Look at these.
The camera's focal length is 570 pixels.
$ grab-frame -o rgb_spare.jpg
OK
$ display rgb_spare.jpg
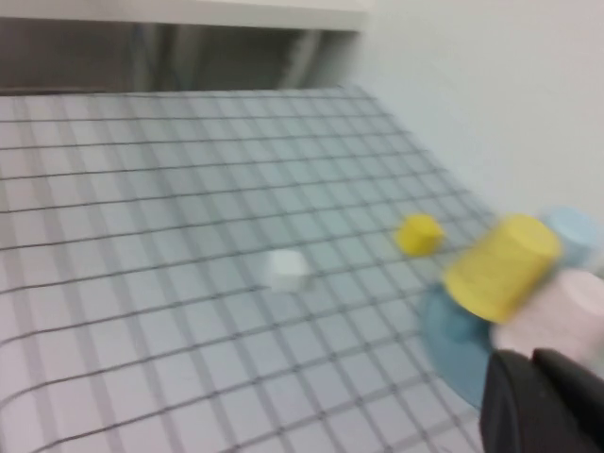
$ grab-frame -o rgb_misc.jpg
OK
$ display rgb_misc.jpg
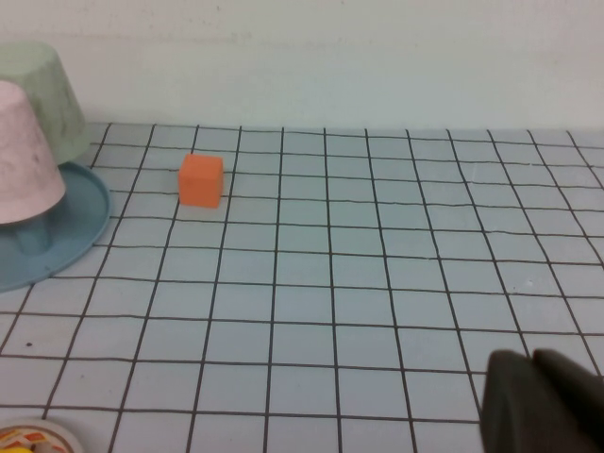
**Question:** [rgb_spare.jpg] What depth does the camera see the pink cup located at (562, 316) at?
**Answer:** 18.7 inches

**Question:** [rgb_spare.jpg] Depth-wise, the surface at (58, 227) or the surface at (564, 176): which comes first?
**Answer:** the surface at (58, 227)

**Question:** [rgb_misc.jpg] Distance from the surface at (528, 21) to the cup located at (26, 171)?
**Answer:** 20.2 inches

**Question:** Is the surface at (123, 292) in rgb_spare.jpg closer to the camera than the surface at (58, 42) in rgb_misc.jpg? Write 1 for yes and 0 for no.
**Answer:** 1

